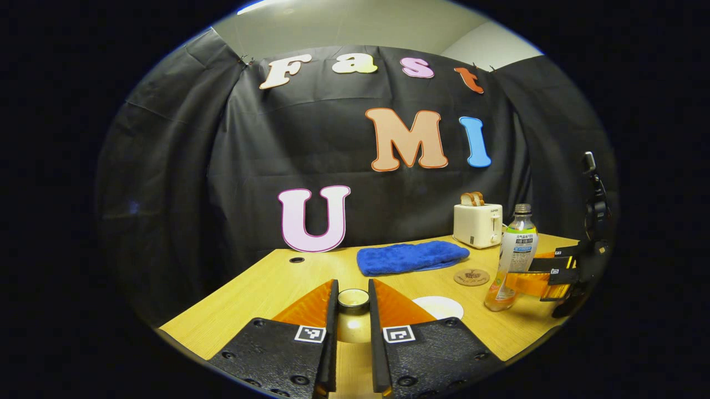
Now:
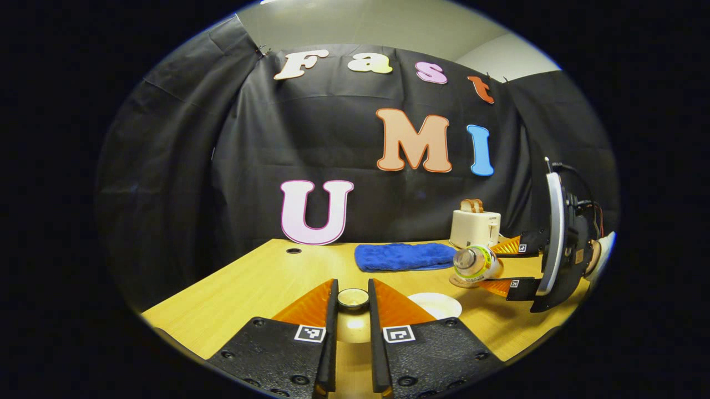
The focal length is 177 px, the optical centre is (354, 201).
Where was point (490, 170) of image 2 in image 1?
[487, 161]
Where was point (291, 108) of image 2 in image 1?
[280, 116]
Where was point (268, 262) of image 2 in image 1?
[272, 272]
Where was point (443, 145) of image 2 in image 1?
[437, 140]
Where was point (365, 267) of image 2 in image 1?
[367, 271]
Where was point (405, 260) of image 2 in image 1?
[408, 261]
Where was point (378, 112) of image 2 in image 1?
[367, 112]
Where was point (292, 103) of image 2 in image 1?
[281, 112]
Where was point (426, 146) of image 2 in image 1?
[420, 143]
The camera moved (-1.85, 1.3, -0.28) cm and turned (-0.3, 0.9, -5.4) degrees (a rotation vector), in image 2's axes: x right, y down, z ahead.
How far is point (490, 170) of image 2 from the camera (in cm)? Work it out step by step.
Match in image 1: (487, 161)
Lens distortion: too large to triangulate
Estimated depth ≈ 68.7 cm
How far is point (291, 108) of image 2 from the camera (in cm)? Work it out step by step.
Match in image 1: (280, 116)
Lens distortion: too large to triangulate
Estimated depth ≈ 66.3 cm
